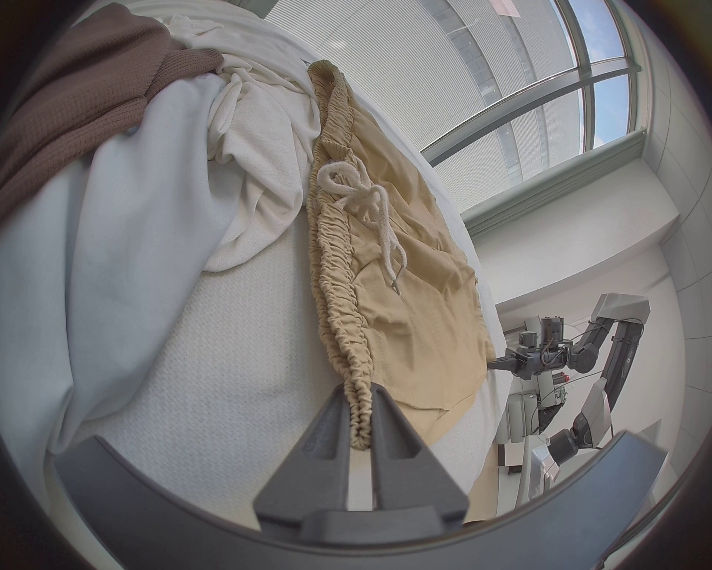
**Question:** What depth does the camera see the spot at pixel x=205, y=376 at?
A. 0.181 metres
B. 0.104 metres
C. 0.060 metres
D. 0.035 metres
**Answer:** C.

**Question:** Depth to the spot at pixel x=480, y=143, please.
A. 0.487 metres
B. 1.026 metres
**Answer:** B.

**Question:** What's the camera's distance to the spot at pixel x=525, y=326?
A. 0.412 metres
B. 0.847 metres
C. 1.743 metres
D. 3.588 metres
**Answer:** C.

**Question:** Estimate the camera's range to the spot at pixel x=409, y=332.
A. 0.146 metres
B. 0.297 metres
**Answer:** A.

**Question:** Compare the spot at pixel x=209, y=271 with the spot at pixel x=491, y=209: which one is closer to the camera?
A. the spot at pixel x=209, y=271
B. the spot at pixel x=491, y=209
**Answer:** A.

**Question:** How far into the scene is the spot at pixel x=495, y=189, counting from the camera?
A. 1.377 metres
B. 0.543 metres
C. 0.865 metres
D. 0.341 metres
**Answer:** A.

